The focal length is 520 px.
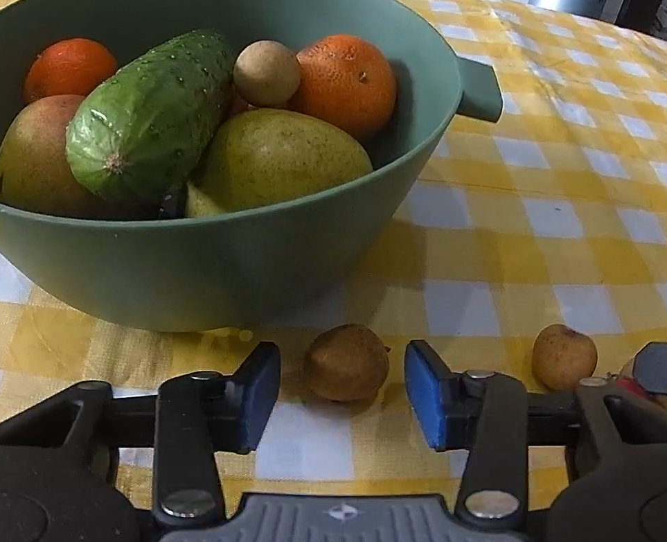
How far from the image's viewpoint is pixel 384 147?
208 mm

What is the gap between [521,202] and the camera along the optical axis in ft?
0.83

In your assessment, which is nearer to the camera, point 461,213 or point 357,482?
point 357,482

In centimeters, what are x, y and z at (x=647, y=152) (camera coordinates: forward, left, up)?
(31.4, -22.5, 8.1)

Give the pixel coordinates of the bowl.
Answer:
[174,252]

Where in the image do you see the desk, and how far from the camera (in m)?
(650, 197), 0.275 m

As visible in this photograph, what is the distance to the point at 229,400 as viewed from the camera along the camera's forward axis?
10.7 cm

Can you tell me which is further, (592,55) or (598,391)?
(592,55)

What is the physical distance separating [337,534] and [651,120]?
0.42 m

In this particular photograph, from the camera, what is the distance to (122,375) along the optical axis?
0.543 ft

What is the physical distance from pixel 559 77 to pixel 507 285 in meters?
0.24

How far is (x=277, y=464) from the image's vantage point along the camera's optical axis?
0.509 feet

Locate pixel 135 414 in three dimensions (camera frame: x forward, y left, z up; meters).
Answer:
(0.091, 0.038, -0.028)

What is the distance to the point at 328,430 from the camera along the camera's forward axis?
16.5 centimetres

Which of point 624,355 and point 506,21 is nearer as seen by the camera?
point 624,355

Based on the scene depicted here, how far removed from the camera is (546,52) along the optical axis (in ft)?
1.30

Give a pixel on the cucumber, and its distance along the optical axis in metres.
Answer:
(152, 113), 0.113 metres

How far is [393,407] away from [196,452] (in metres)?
0.11

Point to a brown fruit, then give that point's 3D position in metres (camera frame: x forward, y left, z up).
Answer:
(346, 362), at (0.161, -0.004, -0.029)

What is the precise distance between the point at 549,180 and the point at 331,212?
196mm

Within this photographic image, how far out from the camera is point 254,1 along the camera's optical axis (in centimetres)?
23.7
